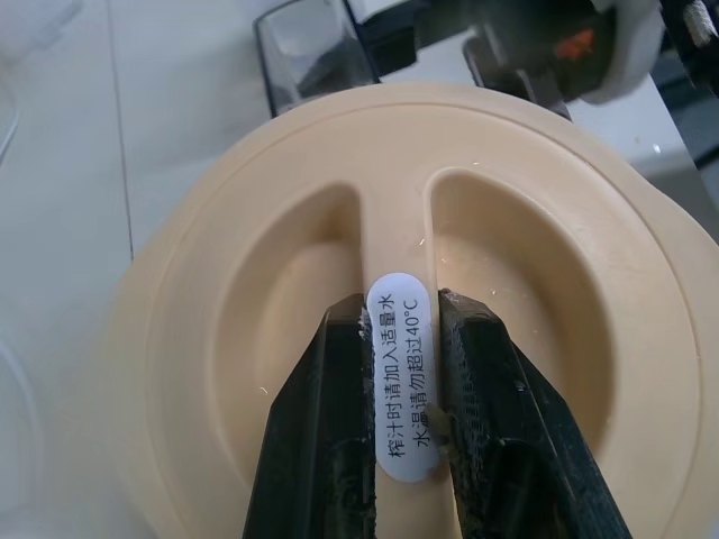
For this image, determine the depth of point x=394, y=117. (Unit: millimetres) Approx. 111 millimetres
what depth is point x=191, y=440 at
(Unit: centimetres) Approx. 9.5 centimetres
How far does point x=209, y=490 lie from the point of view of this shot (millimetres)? Approx. 93 millimetres
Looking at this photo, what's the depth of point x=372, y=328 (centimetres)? Approx. 9.1 centimetres
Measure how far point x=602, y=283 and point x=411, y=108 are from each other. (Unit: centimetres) Approx. 6.1 centimetres
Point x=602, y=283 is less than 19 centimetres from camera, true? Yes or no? Yes
